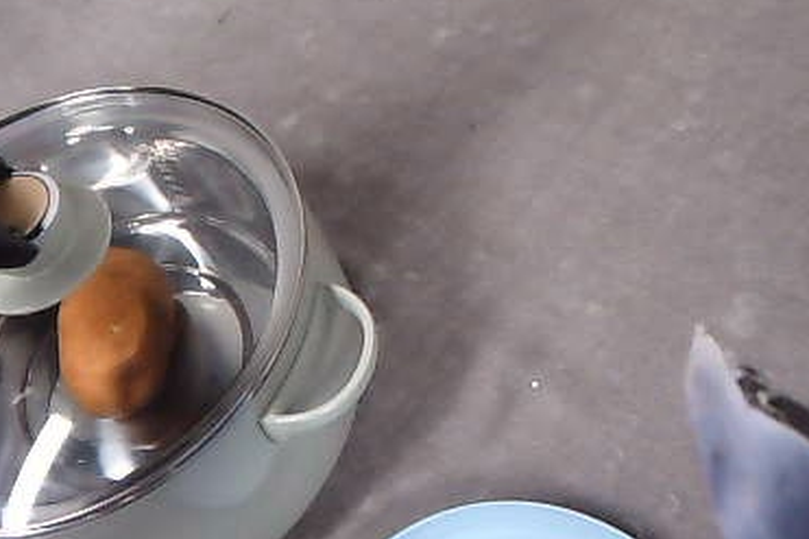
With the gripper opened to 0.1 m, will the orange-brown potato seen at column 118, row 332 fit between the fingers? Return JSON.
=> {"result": true}
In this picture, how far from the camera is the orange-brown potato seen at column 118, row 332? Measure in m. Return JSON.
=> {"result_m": 0.479}
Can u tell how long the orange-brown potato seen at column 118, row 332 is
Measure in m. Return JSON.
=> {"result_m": 0.088}
